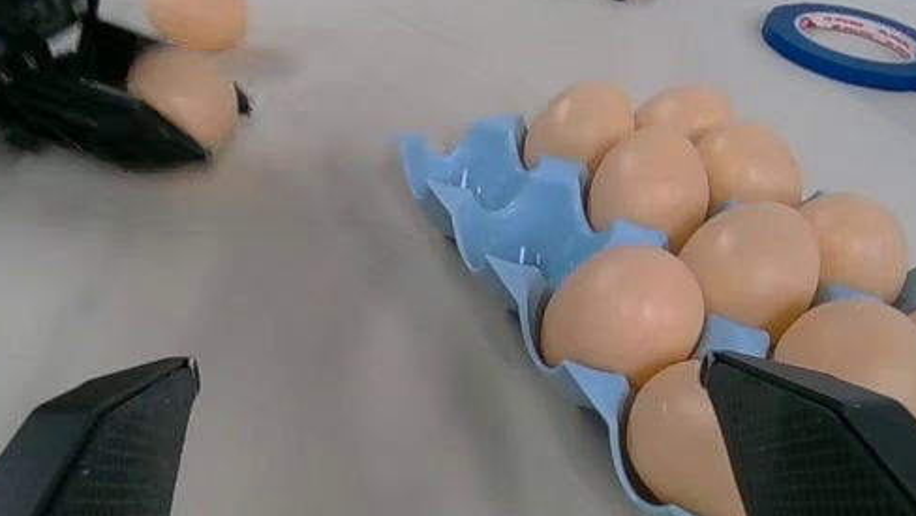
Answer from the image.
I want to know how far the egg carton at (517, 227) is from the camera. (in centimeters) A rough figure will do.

27 cm or so.

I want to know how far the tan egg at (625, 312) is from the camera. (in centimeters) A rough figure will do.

21 cm or so.

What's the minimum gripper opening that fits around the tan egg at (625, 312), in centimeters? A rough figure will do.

Best guess: 4 cm.

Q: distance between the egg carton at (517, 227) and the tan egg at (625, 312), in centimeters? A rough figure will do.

Close to 7 cm.

